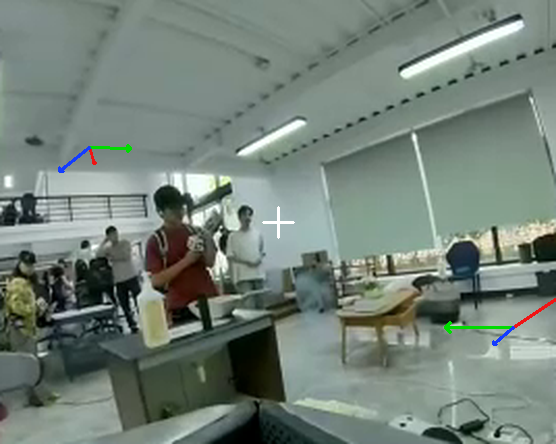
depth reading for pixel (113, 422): 1.84 meters
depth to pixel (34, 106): 2.57 meters
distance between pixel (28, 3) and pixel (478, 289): 4.95 meters
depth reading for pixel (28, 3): 1.50 meters
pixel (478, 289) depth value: 3.38 meters
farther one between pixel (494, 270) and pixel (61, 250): Pixel (61, 250)
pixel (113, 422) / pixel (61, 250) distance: 3.69 meters
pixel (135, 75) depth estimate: 2.65 meters
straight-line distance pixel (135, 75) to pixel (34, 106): 1.11 meters
